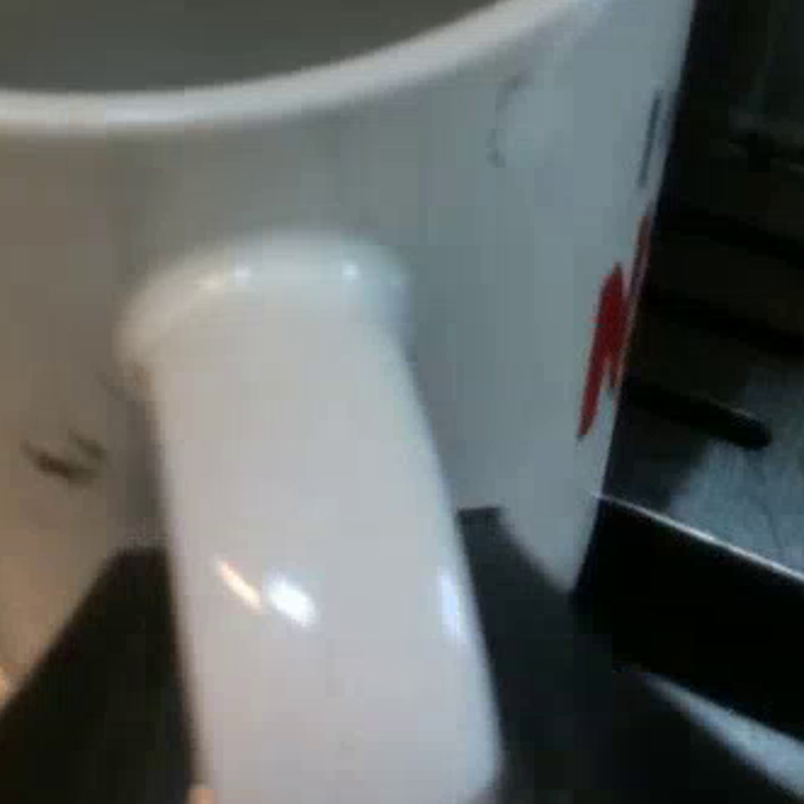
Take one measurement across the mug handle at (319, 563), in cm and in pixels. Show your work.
True size ≈ 1.7 cm
Edge pixels: (174, 590), (460, 537)
Size in the image = √((460 − 174)² + (590 − 537)²) = 291 px
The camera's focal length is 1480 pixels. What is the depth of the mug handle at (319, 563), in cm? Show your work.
Distance from the camera = focal length × true size ÷ size in the image = 1480 × 1.7 ÷ 291 = 8.6 cm
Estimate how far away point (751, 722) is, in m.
0.17
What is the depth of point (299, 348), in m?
0.10
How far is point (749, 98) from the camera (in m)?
0.22
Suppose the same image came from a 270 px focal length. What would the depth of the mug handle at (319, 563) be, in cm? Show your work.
Distance from the camera = focal length × true size ÷ size in the image = 270 × 1.7 ÷ 291 = 1.6 cm
